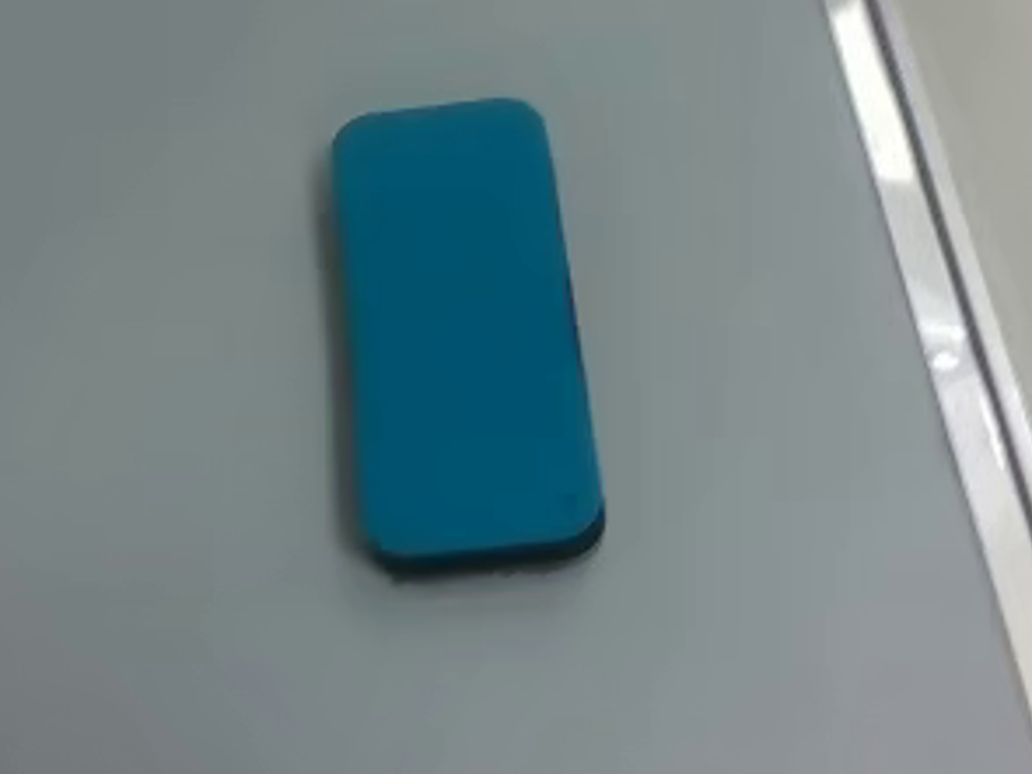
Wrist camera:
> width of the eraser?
The eraser measures 5.2 centimetres across.
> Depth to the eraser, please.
By my estimate, the eraser is 47.1 centimetres from the camera.
